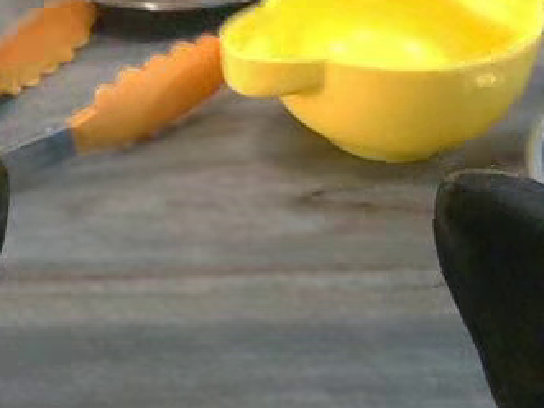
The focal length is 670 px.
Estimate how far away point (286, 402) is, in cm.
18.4
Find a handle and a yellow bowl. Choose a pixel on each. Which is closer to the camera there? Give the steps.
Handle: pixel (148, 97), depth ≈ 27.5 cm
Yellow bowl: pixel (411, 89), depth ≈ 21.9 cm
Depths: 21.9 < 27.5
Answer: yellow bowl
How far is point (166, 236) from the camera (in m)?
0.243
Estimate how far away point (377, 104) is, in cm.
22.8
